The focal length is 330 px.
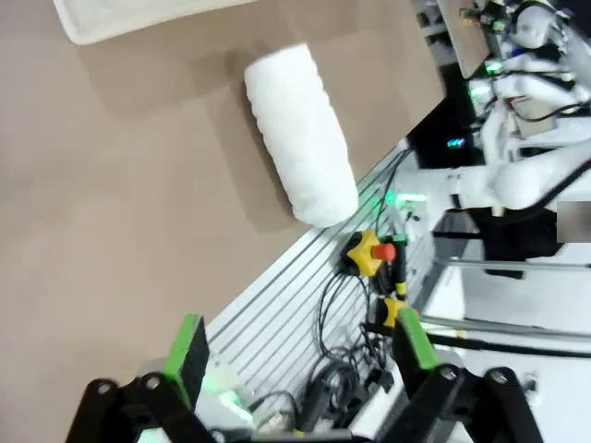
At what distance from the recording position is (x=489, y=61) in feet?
5.922

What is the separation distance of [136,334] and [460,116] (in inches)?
72.32

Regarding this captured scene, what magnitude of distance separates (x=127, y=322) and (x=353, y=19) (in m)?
0.609

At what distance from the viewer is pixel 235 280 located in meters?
0.369

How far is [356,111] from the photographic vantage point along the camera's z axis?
1.762 ft

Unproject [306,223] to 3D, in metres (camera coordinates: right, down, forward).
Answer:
(0.014, -0.004, 0.417)

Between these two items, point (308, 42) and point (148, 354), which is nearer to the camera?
point (148, 354)

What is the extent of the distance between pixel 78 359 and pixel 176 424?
246mm

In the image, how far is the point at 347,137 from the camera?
51.6cm

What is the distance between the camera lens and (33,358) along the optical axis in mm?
210

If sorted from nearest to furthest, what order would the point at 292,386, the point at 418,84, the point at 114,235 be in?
1. the point at 114,235
2. the point at 292,386
3. the point at 418,84

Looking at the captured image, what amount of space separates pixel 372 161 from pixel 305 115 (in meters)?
0.250

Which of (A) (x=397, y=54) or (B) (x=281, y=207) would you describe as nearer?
(B) (x=281, y=207)

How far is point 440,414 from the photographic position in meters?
0.075

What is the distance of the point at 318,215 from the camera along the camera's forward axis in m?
0.394

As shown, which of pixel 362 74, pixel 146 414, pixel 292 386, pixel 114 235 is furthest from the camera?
pixel 292 386

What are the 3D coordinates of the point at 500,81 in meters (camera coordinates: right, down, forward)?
(1.124, -0.793, 1.469)

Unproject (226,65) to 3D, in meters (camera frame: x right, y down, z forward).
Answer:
(-0.080, -0.189, 0.355)

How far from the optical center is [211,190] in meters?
0.346

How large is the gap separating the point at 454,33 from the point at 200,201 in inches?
67.14

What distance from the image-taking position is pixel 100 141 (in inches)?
10.20

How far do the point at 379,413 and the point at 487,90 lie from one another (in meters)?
1.662

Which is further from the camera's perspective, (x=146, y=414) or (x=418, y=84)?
(x=418, y=84)
